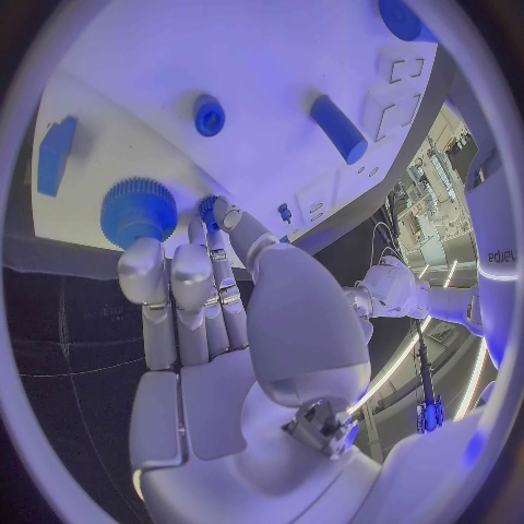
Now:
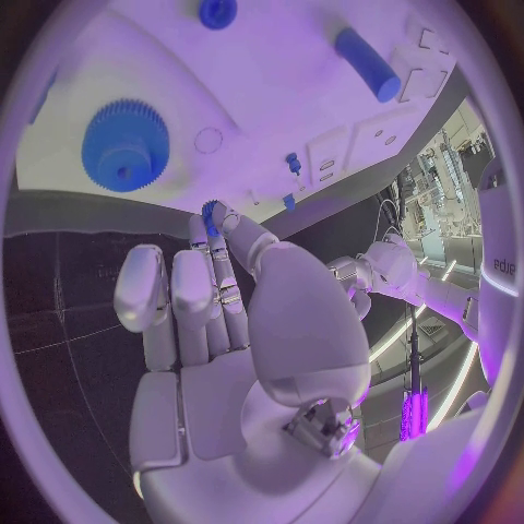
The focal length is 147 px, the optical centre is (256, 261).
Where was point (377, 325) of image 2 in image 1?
[385, 345]
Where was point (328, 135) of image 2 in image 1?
[313, 184]
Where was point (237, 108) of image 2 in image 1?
[232, 182]
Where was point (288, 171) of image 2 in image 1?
[281, 220]
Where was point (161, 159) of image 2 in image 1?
[170, 227]
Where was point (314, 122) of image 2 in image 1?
[300, 176]
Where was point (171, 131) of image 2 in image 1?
[178, 201]
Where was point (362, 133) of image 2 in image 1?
[345, 174]
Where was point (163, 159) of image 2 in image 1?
[172, 227]
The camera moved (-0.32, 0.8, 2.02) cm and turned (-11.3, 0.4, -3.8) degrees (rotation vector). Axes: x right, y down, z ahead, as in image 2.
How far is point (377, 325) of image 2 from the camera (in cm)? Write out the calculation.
In image 1: (385, 345)
Lens distortion: too large to triangulate
Depth ≈ 101.7 cm
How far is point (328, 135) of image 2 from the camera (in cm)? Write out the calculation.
In image 1: (313, 184)
Lens distortion: too large to triangulate
Depth ≈ 13.3 cm
